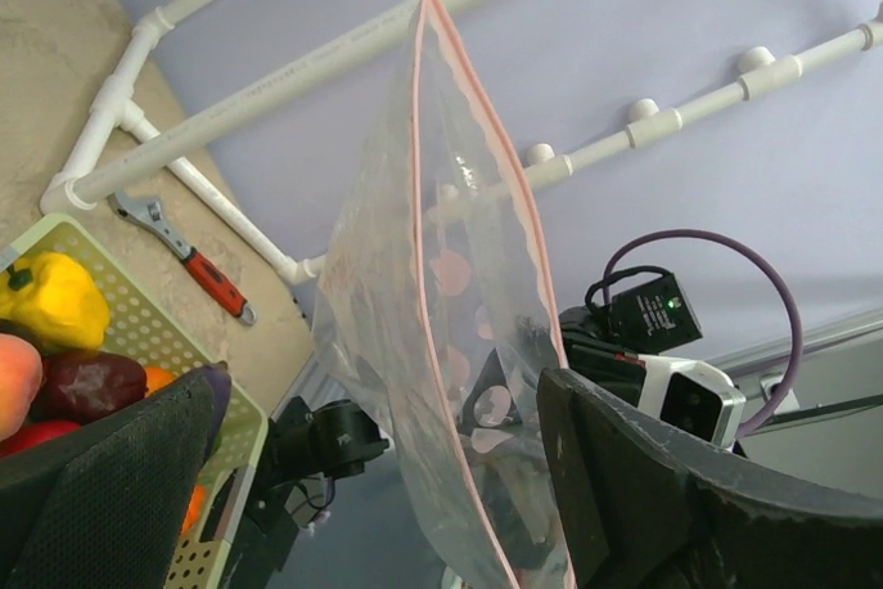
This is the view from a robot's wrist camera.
To tow the yellow pepper at <45, 293> toward the nearer side edge of the picture, do you pull it left?
A: yes
B: no
A
Would cropping away the right half of the photo leave the yellow pepper at <45, 293> in it?
A: no
B: yes
B
